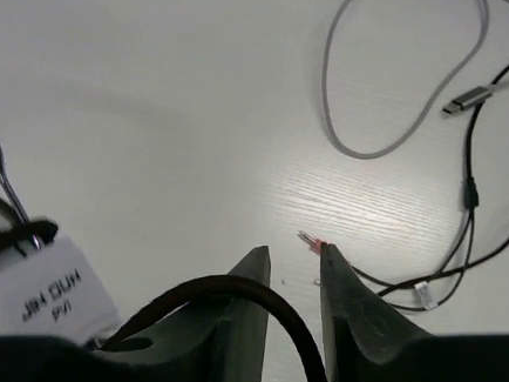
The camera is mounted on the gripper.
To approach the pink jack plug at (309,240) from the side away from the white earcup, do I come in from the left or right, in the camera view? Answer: Right
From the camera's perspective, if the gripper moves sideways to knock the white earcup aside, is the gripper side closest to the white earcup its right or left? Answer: Left
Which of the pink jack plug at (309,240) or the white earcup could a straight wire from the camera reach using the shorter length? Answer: The white earcup
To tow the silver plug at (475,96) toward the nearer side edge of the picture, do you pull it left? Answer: No
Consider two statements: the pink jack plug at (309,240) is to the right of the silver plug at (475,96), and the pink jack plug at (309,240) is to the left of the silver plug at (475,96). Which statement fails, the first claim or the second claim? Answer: The first claim
